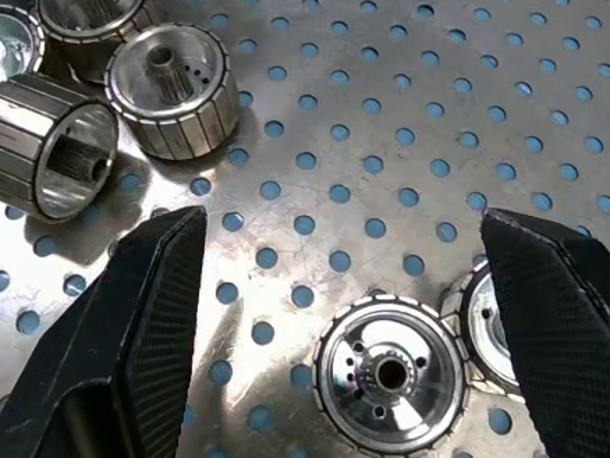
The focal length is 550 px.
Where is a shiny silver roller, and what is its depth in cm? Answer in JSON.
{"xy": [42, 139], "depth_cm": 13.2}
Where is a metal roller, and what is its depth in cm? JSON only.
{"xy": [88, 11], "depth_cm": 16.7}
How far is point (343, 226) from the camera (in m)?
0.164
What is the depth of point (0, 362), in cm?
14.3
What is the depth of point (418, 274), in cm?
15.9
